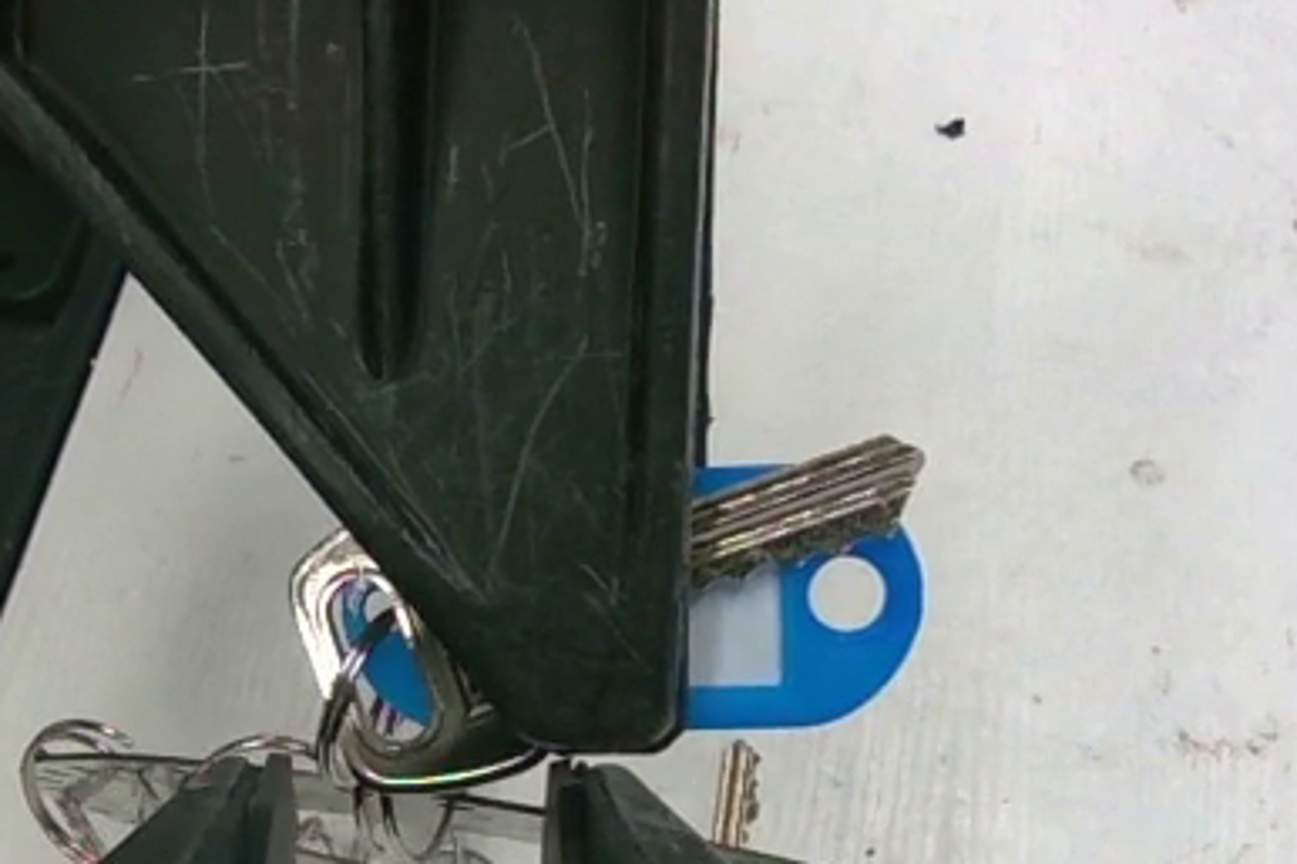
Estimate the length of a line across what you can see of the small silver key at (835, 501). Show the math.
True span ≈ 1.9 cm
Edges: (691, 550), (917, 474)
Span in the image = √((917 − 691)² + (550 − 474)²) = 238 px
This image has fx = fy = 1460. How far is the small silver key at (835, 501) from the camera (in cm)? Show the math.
Depth = focal length × true span / span in the image = 1460 × 1.9 / 238 = 11.7 cm
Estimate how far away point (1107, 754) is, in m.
0.29
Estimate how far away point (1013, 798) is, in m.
0.28
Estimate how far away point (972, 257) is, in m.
0.34
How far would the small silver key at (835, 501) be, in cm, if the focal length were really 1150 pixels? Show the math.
Depth = focal length × true span / span in the image = 1150 × 1.9 / 238 = 9.2 cm
